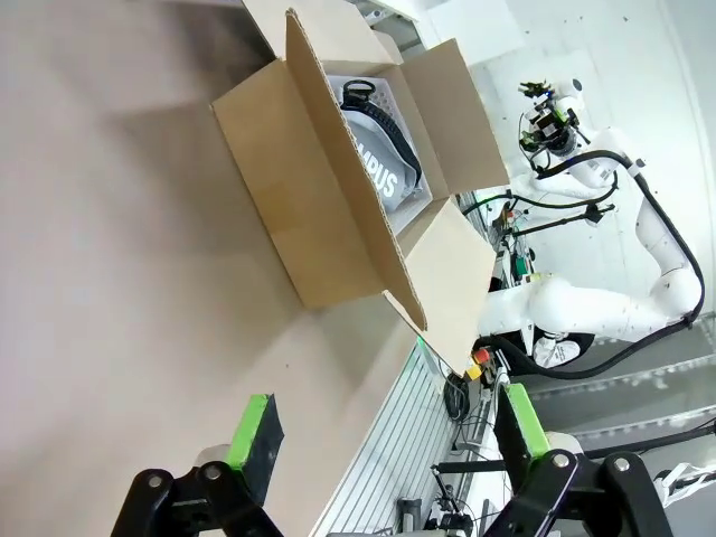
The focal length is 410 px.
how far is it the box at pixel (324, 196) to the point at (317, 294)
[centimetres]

They're about 11.3 centimetres apart.

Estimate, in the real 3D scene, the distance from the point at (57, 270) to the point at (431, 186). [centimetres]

Around 57.3 centimetres, point to point.

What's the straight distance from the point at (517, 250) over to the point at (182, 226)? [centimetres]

approx 233.6 centimetres

